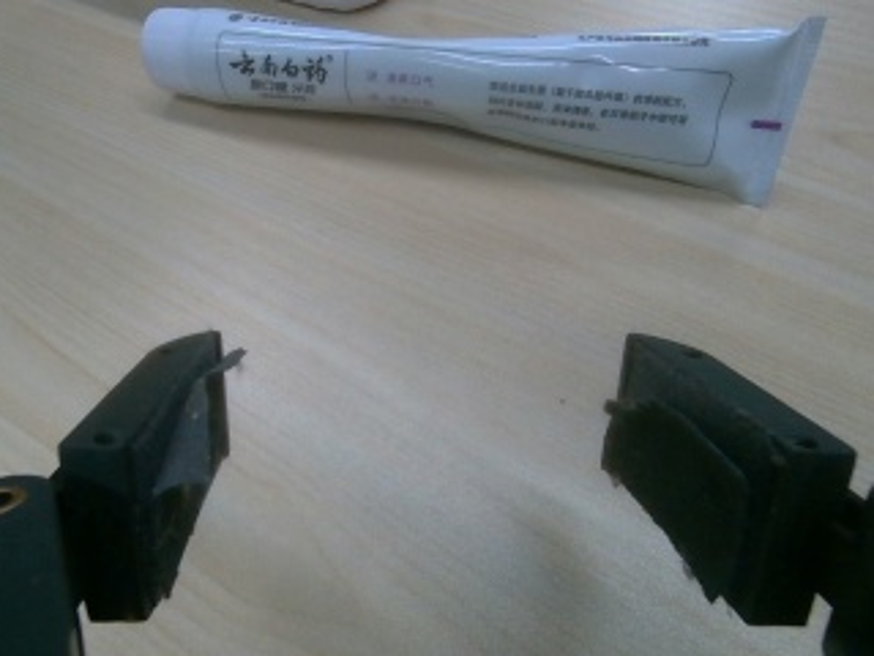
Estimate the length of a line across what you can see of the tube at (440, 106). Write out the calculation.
Real size: about 16.9 cm
Opposite edges: (229, 104), (795, 112)
Size in the image = sqrt((795 - 229)^2 + (112 - 104)^2) = 566 px
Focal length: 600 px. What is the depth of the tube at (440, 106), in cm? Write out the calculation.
Depth = focal length * real size / size in the image = 600 * 16.9 / 566 = 17.9 cm
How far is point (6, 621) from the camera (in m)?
0.048
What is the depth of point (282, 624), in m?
0.119
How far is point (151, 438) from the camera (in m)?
0.068
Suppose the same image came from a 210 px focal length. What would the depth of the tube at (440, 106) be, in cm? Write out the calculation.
Depth = focal length * real size / size in the image = 210 * 16.9 / 566 = 6.3 cm
